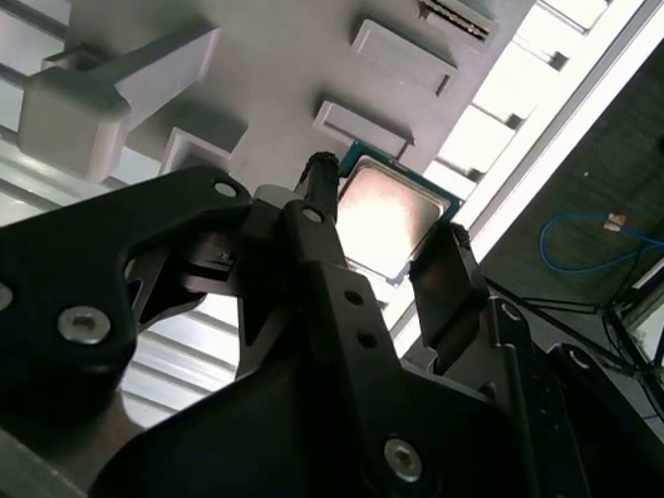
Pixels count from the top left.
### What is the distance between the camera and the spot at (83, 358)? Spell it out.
Six centimetres.

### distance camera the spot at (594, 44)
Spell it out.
Twenty-six centimetres.

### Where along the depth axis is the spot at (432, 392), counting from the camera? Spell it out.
Eight centimetres.

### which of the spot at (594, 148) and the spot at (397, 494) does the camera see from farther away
The spot at (594, 148).

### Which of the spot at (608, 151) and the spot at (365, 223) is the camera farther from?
The spot at (608, 151).

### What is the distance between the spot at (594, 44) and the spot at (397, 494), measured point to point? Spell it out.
Twenty-eight centimetres.

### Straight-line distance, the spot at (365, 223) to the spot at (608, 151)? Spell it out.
One hundred twenty-one centimetres.

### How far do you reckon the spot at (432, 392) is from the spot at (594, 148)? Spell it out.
One hundred twenty-five centimetres.

